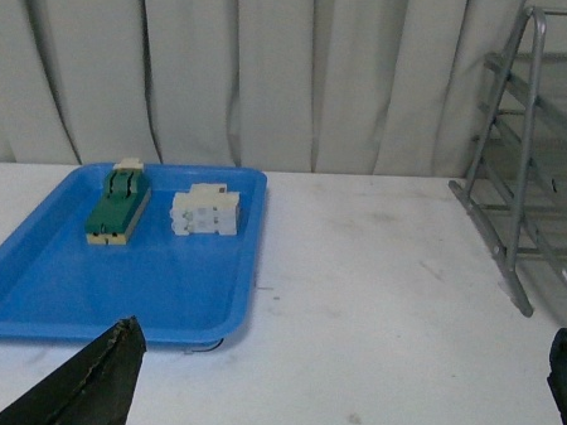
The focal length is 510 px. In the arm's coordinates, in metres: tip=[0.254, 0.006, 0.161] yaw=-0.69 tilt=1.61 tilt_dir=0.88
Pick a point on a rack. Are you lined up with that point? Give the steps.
Rack: at (528, 160)
Going straight down, the gripper lands: below the image
Gap right in the image: about 0.220 m
Gap up in the image: about 0.368 m
Image right, in the arm's axes = (cos(yaw), sin(yaw)) = (cos(-0.69), sin(-0.69)) = (0.771, -0.637)
Image up, in the arm's axes = (-sin(yaw), cos(yaw)) = (0.637, 0.771)
Move = gap right * image right + gap up * image up = 0.220 * (0.771, -0.637) + 0.368 * (0.637, 0.771) = (0.404, 0.144) m
New position = tip + move = (0.254, 0.006) + (0.404, 0.144) = (0.658, 0.150) m
Distance to move = sqrt(0.404^2 + 0.144^2) = 0.429 m
Lined up (within 0.02 m)? 0.429 >= 0.02, so no
